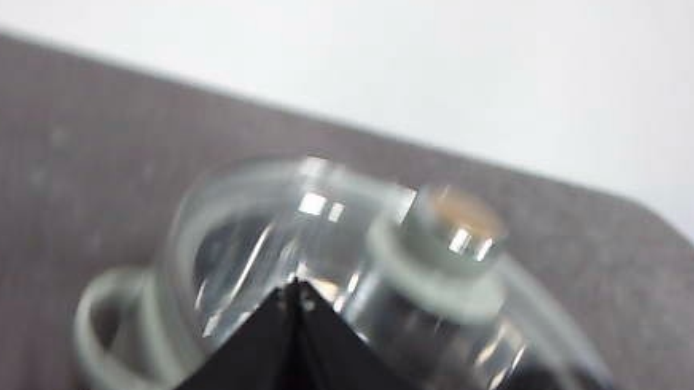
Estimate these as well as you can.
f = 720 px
Is the lid at [252, 257] sitting left or right of the fingertips?
I'd say left.
If we only count the gripper's forward direction, how far is the lid at [252, 257] from the fingertips?
244 mm ahead.
